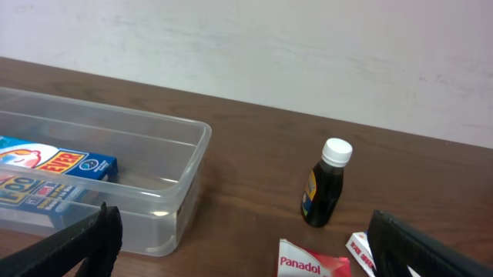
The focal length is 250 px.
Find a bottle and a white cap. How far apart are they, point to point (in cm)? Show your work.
Bottle: pixel (324, 185), depth ≈ 28.7 cm
White cap: pixel (337, 149), depth ≈ 27.0 cm
Offset in the image plane ≈ 4.2 cm
Depth offset = 28.7 - 27.0 = 1.7 cm
Straight-line distance = √(offset in the image plane² + depth offset²) = √(4.2² + 1.7²) = 4.5 cm
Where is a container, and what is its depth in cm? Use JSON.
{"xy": [156, 142], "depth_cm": 32.2}
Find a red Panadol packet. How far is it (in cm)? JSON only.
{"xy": [303, 262], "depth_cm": 23.6}
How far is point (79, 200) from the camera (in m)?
0.220
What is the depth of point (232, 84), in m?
0.594
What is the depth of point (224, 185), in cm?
36.5
